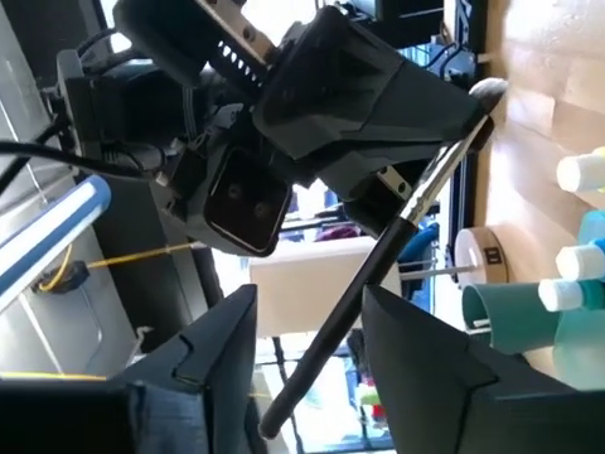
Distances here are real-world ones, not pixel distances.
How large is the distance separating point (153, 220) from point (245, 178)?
3.45 m

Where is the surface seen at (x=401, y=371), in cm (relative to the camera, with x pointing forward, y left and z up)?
(8.1, -1.9, -2.8)

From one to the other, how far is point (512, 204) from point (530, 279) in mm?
110

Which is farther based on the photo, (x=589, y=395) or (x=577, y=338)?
(x=577, y=338)

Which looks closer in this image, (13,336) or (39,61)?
(13,336)

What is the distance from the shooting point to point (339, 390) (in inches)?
167.97

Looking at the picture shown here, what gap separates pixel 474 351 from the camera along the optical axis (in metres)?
0.07

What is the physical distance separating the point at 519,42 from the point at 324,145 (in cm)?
49.5

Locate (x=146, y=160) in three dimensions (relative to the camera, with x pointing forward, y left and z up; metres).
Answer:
(0.219, 0.086, 0.037)

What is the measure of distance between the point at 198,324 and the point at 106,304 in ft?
12.79

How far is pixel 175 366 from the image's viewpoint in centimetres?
6.2

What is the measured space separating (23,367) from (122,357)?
112.7 cm

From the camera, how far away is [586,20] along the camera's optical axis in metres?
0.42

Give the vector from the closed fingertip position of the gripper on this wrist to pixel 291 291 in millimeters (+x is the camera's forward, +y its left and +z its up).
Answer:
(563, 21, -87)

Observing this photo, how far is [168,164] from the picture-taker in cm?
19.6

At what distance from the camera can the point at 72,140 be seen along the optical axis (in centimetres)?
21.3

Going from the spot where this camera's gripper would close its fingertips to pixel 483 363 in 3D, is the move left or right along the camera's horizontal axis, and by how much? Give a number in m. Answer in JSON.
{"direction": "right", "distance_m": 0.027}

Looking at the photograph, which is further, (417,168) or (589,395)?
(417,168)

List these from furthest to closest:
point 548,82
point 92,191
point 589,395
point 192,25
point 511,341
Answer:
point 92,191 → point 548,82 → point 511,341 → point 192,25 → point 589,395

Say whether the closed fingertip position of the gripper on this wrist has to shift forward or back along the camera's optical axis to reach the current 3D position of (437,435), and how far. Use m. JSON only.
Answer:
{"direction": "back", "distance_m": 0.041}

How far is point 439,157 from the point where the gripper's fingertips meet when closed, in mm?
65

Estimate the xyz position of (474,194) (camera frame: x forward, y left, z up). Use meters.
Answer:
(0.752, -0.305, 0.057)

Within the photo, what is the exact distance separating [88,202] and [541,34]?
95.73 inches

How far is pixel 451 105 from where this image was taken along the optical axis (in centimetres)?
13.7

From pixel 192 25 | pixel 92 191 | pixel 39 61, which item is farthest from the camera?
pixel 39 61

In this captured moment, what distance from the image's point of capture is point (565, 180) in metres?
0.32

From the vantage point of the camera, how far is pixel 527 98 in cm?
54.3
